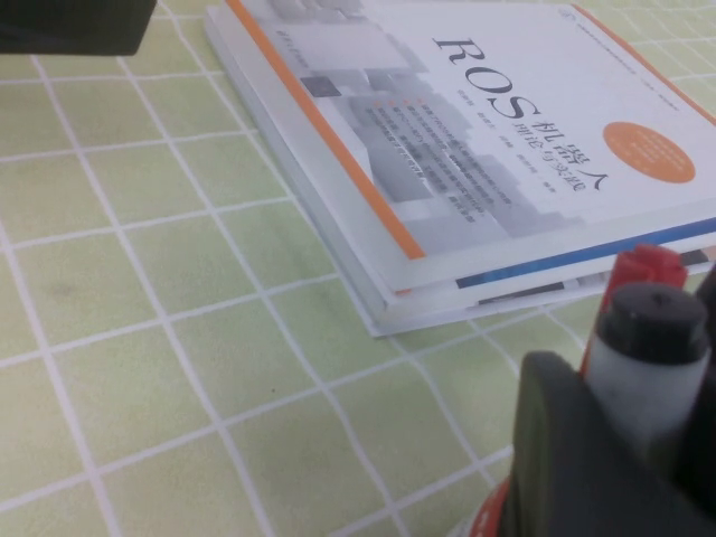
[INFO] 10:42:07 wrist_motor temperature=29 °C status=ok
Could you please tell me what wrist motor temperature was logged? 29 °C
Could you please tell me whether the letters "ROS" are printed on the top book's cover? Yes, "ROS" is printed on the cover of the top book.
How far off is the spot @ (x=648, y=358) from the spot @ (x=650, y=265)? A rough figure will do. 27 millimetres
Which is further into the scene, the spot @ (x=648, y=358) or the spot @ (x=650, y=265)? the spot @ (x=650, y=265)
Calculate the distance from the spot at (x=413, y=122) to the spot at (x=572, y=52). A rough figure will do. 158 millimetres
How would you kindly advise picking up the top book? Grip it firmly by the spine and keep it closed so the cover and pages don't bend.
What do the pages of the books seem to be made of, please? They seem to be paper.
